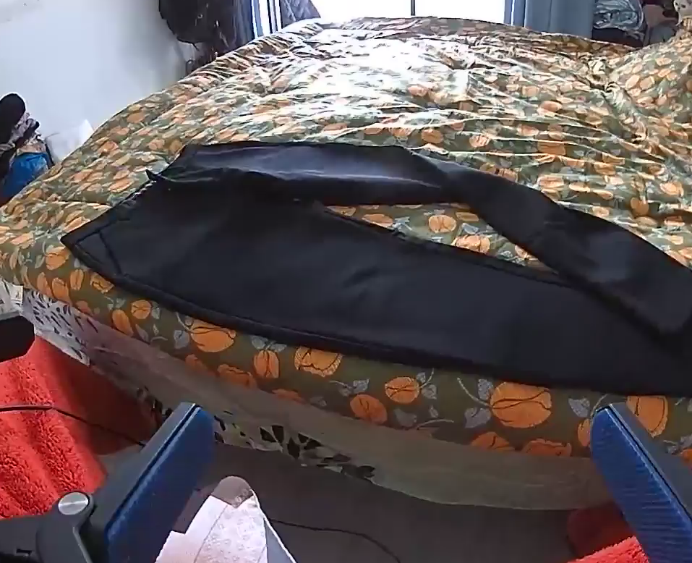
Of the spot at pixel (344, 11) and the spot at pixel (466, 470), the camera is farther from the spot at pixel (344, 11).
Of the spot at pixel (139, 97) and the spot at pixel (184, 195), the camera is farther from the spot at pixel (139, 97).
Of the spot at pixel (622, 43) and the spot at pixel (683, 297), the camera is farther from the spot at pixel (622, 43).
The spot at pixel (186, 309) sits 48.1 cm from the camera.
Straight-line distance, the spot at pixel (466, 470) to the spot at pixel (184, 195): 56.0 cm.
